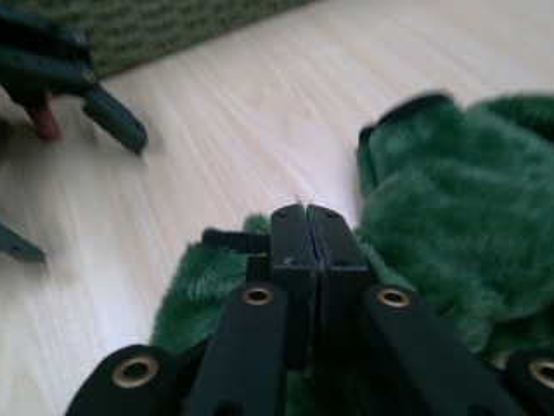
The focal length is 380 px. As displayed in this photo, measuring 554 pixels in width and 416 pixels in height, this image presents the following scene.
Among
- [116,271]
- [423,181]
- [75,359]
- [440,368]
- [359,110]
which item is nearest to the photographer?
[440,368]

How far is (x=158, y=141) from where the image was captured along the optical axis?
238 mm

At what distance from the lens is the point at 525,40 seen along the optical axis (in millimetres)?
265

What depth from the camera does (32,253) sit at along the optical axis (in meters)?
0.17

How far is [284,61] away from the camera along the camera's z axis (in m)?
0.27

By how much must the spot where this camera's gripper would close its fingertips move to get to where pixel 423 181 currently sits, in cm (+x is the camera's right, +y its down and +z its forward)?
(4.9, -1.6, 2.9)

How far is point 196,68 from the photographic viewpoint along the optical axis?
278mm

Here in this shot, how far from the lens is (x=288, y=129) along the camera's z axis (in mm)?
233

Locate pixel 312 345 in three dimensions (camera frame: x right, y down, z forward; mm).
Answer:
(8, 30, 83)

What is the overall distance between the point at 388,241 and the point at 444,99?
0.09 m

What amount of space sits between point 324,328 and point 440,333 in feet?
0.09

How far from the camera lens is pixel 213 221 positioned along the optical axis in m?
0.20

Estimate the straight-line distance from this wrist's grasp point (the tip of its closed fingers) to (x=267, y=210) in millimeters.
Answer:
88

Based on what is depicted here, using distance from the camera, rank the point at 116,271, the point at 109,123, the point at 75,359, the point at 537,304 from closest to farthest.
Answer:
the point at 537,304, the point at 75,359, the point at 116,271, the point at 109,123

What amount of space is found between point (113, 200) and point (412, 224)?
16.3cm

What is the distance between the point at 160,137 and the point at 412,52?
0.605 ft

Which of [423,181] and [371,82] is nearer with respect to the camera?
[423,181]

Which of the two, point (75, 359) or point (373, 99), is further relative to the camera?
point (373, 99)

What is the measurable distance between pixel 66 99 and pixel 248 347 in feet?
0.93

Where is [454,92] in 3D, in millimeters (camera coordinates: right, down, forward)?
(112, -73, 239)

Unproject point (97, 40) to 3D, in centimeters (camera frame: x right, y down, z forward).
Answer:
(-12.4, -11.6, 25.6)

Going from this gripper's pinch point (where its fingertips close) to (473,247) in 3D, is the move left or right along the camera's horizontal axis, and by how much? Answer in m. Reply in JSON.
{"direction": "right", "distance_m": 0.058}

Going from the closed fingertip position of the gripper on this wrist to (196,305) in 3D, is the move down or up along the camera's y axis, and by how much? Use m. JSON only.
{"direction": "down", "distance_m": 0.031}

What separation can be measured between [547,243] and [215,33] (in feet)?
0.88

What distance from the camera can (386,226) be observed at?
0.13m

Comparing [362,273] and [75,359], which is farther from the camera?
[75,359]

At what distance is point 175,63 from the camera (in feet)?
0.93
